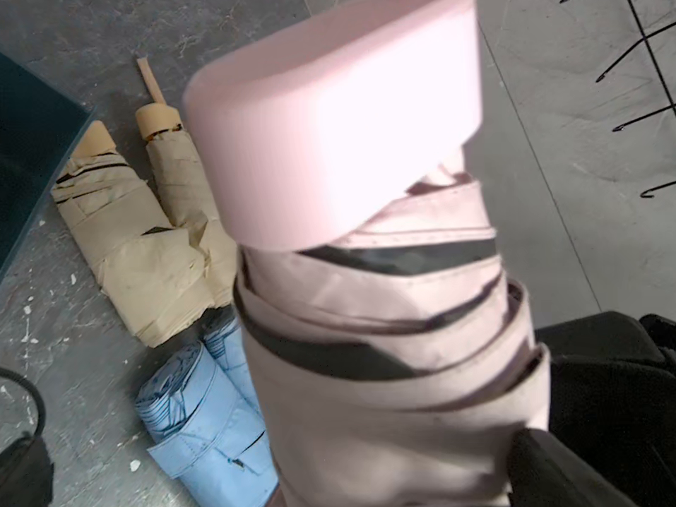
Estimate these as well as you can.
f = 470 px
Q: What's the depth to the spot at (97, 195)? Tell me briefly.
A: Estimated at 0.324 meters.
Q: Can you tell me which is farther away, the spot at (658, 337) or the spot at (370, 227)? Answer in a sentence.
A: The more distant is the spot at (658, 337).
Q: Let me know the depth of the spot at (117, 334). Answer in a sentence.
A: The camera is 0.359 meters from the spot at (117, 334).
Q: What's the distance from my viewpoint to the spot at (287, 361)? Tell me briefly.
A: Close to 0.082 meters.
